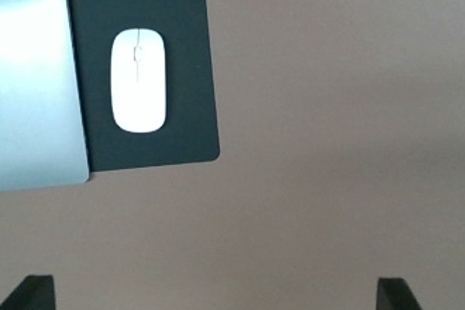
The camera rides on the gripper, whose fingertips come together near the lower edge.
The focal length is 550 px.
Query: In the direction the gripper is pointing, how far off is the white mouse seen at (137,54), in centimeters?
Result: approximately 43 cm
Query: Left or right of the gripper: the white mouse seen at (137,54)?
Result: left
